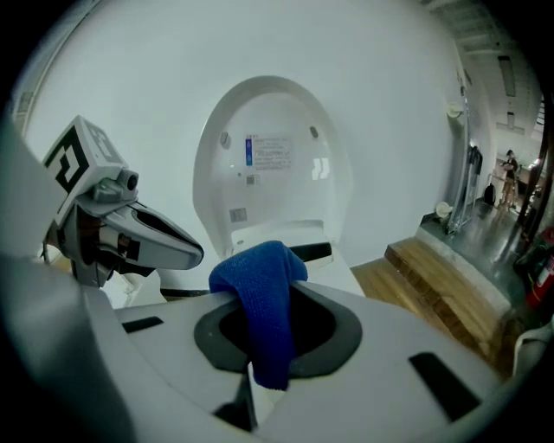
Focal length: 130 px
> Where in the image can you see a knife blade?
I don't see the knife blade anywhere in the frame.
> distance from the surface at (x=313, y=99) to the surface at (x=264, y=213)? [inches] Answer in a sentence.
The distance of the surface at (x=313, y=99) from the surface at (x=264, y=213) is about 15.0 in.
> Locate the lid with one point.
(x=272, y=164)
